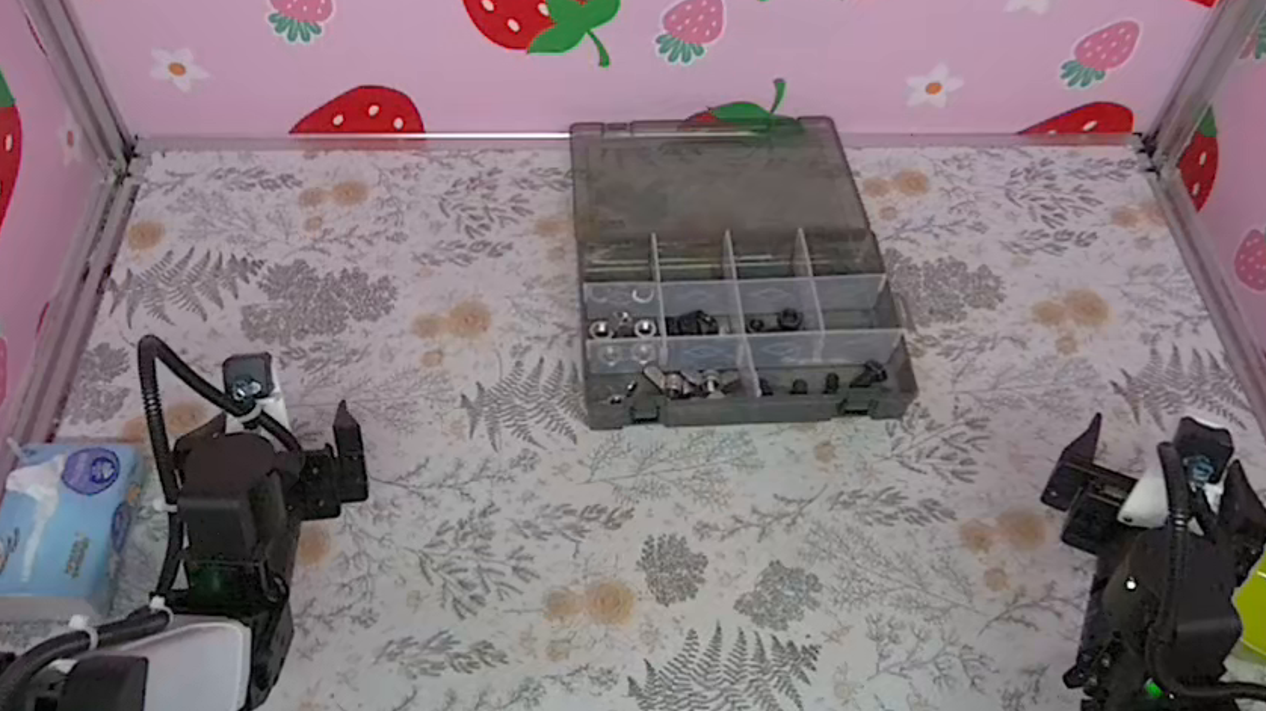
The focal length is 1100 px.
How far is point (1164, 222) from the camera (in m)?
1.175
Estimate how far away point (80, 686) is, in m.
0.472
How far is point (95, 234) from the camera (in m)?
1.210
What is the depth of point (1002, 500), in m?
0.961
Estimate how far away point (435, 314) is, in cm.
108.9
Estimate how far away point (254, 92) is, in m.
1.213
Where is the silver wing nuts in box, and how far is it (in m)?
(682, 382), 1.023 m
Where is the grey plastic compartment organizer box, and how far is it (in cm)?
(736, 270), 115.2 cm
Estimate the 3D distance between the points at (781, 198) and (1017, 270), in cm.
25.0
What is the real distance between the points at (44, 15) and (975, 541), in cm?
100.4
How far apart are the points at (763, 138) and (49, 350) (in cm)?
79.4
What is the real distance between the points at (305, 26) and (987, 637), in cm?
86.6
